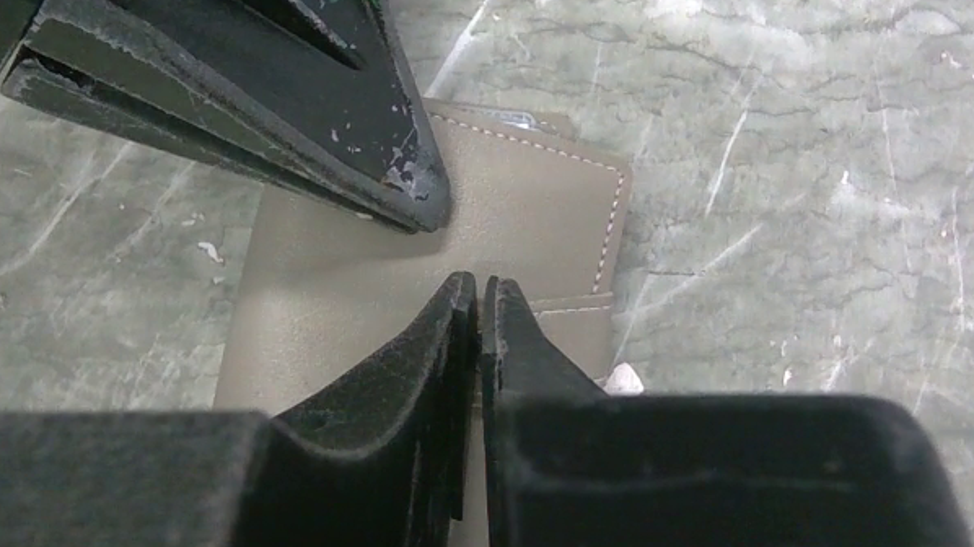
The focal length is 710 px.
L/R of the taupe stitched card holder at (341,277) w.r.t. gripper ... left
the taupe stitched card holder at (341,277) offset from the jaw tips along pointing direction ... 0.7 centimeters
